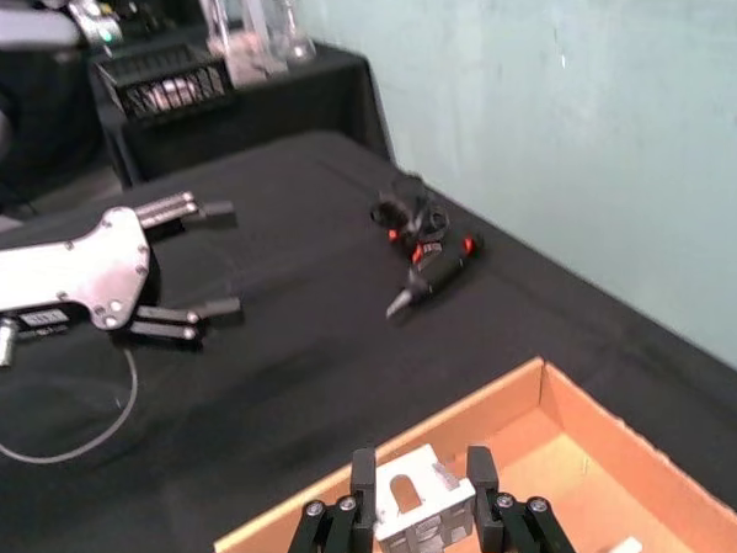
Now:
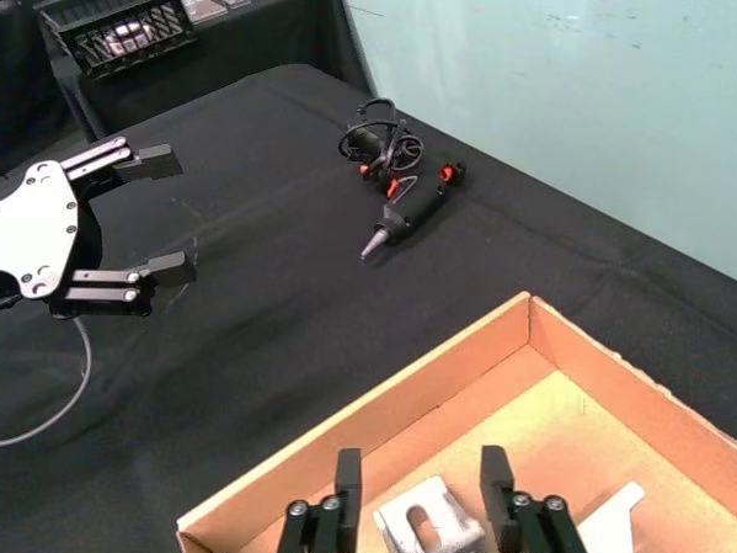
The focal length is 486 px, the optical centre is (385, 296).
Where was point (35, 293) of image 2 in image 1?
[105, 325]
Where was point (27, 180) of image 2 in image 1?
[104, 223]
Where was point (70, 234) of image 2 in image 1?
[140, 274]
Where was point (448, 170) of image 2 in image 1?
[469, 242]
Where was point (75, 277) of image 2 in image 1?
[140, 313]
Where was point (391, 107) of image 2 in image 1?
[420, 182]
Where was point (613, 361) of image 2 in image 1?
[616, 426]
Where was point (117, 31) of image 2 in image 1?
[165, 87]
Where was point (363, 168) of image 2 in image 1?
[392, 233]
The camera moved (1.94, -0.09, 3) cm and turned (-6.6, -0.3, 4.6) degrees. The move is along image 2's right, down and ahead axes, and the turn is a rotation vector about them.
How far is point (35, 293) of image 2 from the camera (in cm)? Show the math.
Same point in image 1: (105, 325)
Lens distortion: small
Corrected for the turn = (105, 325) rotated by (6.6, 0.3, -4.6) degrees = (110, 291)
Disparity in x = 110 - 35 = 75 px
Pixels from centre = 110 - 385 = -275 px
Depth = (focal length * move right - pixels from centre * move ahead) / disparity = (486 * 1.94 - (-275) * 3) / 75 = (942.84 - (-825)) / 75 = 1767.84 / 75 = 23.6 cm
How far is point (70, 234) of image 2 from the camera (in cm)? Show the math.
Same point in image 1: (140, 274)
Lens distortion: small
Corrected for the turn = (140, 274) rotated by (6.6, 0.3, -4.6) degrees = (138, 237)
Disparity in x = 138 - 70 = 68 px
Pixels from centre = 138 - 385 = -247 px
Depth = (focal length * move right - pixels from centre * move ahead) / disparity = (486 * 1.94 - (-247) * 3) / 68 = (942.84 - (-741)) / 68 = 1683.84 / 68 = 24.8 cm
